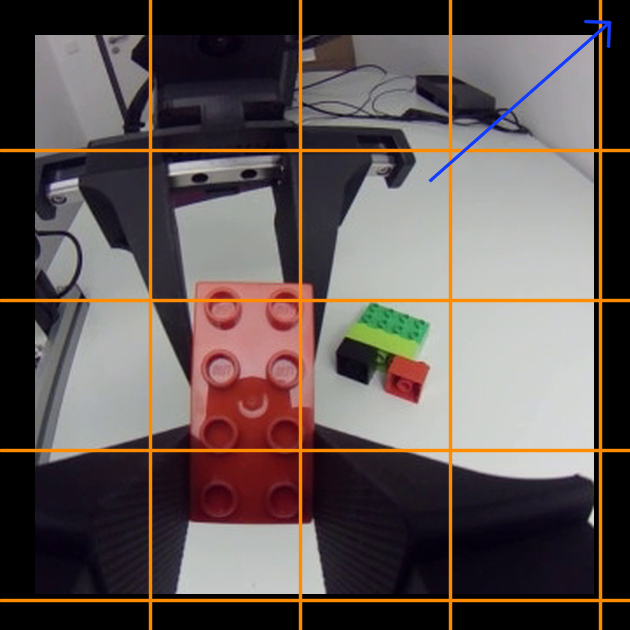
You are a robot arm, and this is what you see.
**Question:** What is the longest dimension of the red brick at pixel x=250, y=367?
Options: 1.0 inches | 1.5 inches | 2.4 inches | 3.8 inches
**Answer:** 2.4 inches

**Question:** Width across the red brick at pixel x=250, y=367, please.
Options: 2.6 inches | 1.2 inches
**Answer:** 1.2 inches

